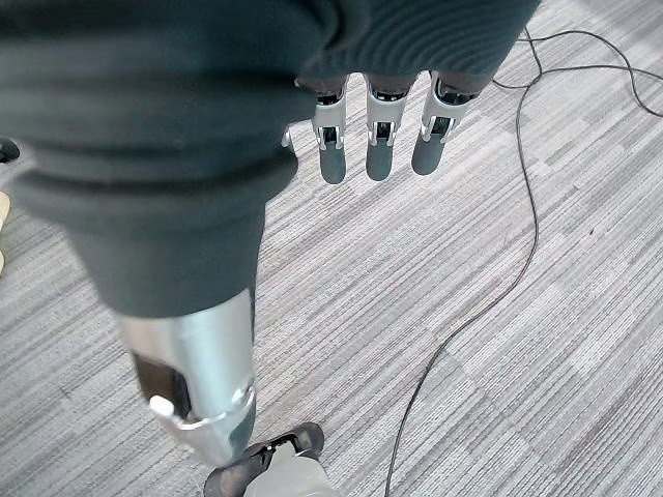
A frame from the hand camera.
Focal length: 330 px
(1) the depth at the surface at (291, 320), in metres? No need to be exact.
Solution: Estimated at 0.56 m.
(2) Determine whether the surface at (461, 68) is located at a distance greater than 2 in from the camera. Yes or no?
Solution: yes
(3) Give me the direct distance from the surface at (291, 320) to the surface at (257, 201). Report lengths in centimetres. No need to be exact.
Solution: Close to 51 cm.
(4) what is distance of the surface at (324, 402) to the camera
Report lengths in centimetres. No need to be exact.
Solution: 53 cm from the camera.
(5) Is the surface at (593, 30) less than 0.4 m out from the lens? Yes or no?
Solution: no
